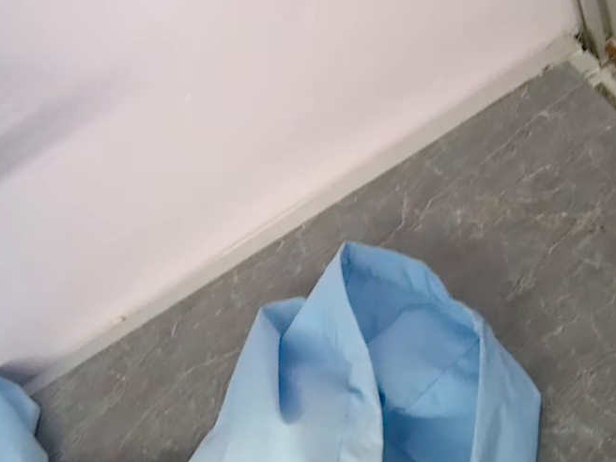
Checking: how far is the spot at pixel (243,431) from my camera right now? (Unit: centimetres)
37.0 cm.
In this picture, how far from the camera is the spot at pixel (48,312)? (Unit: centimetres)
62.1 cm.
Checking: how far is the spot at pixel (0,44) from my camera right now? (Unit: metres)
0.459 m.
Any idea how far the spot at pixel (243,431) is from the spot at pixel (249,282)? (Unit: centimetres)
20.6 cm.
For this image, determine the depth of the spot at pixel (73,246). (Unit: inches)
22.8 in.
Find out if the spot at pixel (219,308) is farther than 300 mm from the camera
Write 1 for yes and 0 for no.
1
